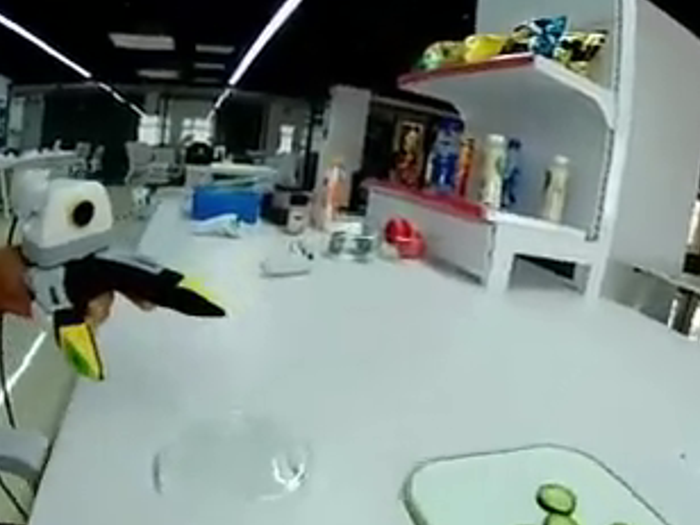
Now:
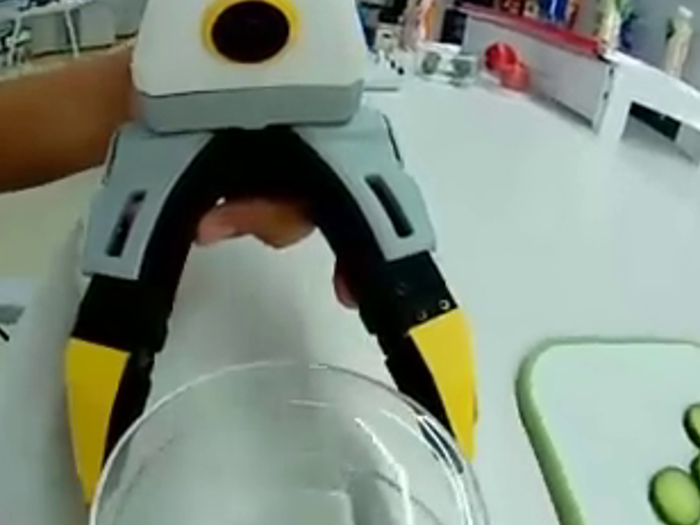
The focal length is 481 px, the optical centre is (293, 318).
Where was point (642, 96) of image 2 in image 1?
[523, 246]
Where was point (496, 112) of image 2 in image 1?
[394, 282]
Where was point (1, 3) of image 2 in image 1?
out of view
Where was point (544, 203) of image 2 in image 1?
[429, 360]
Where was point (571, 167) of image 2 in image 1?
[456, 324]
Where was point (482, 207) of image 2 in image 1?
[377, 372]
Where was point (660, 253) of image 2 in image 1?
[529, 382]
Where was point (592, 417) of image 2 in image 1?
[459, 503]
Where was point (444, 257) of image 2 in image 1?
[347, 413]
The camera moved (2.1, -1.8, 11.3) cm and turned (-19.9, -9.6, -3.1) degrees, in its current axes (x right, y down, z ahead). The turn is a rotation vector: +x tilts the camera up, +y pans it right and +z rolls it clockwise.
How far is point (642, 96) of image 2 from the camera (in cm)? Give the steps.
In image 1: (523, 246)
Lens distortion: too large to triangulate
Depth ≈ 64.1 cm
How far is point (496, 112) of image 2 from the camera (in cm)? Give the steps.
In image 1: (394, 282)
Lens distortion: too large to triangulate
Depth ≈ 66.2 cm
